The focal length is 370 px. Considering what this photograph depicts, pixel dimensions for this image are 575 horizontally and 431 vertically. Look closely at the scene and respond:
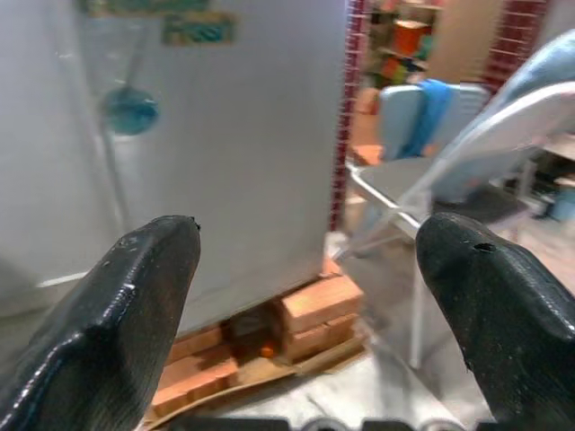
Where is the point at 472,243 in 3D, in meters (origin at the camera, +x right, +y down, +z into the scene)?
(0.041, 0.007, 0.082)

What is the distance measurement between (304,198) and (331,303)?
288 mm

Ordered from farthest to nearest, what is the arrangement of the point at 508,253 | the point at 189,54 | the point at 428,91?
the point at 428,91, the point at 189,54, the point at 508,253

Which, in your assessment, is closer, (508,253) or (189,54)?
(508,253)

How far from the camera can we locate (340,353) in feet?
3.22

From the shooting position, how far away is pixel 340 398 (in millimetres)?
908

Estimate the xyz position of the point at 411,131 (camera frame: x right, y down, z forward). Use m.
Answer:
(0.380, -0.258, 1.131)

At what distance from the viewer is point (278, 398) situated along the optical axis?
2.948 feet

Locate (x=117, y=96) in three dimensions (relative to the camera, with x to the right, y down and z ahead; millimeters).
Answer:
(-237, -163, 502)

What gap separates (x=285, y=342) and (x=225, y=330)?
0.20 metres

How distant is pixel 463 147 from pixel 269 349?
68.8 cm

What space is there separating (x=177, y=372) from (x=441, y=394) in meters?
0.67

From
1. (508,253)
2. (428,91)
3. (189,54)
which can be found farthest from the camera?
(428,91)

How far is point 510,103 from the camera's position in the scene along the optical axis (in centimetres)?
75.0

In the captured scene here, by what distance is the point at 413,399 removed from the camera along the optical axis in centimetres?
91.7

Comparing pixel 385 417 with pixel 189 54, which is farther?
pixel 385 417

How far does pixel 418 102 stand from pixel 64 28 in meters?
0.91

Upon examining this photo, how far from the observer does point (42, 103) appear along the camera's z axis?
0.88 m

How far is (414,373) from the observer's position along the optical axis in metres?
0.97

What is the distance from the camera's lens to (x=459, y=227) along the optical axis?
3.59 inches

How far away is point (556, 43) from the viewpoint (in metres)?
0.71

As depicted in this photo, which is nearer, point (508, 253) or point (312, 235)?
point (508, 253)

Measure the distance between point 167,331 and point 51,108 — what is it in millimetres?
1021
